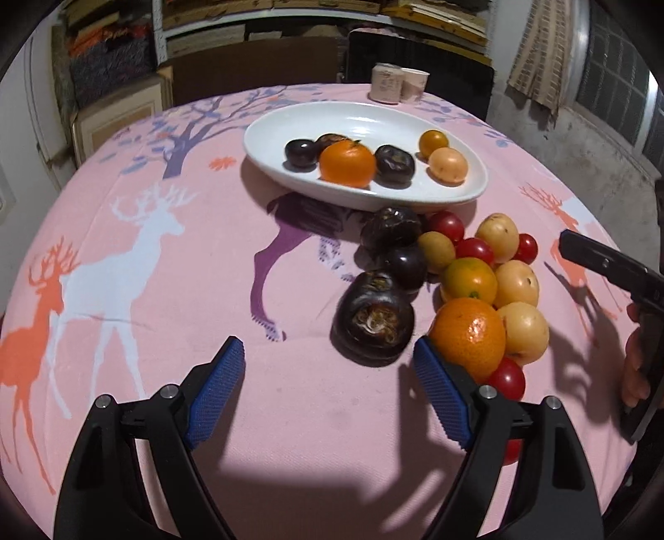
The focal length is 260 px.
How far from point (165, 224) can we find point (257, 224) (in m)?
0.086

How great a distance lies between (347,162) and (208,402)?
17.6 cm

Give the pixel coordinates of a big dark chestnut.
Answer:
(372,319)

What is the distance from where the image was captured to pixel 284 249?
0.576ft

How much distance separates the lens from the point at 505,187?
0.861 ft

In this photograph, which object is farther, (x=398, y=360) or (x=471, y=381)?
(x=398, y=360)

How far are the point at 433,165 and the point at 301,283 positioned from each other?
0.182m

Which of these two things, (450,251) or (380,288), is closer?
(380,288)

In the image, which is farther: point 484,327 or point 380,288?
point 380,288

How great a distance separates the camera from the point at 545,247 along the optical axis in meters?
0.199

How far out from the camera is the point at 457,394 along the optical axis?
0.072m

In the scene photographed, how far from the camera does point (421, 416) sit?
0.111 m

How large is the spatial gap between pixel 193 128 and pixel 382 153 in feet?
1.032

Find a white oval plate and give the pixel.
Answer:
(291, 125)

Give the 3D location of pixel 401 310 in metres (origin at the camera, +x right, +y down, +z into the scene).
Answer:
(0.036, 0.018, 0.121)

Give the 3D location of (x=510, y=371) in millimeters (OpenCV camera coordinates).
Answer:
(94, 50, 100)

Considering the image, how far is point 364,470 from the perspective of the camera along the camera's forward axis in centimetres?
9.4

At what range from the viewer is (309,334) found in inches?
5.47

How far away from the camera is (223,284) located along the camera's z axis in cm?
15.4
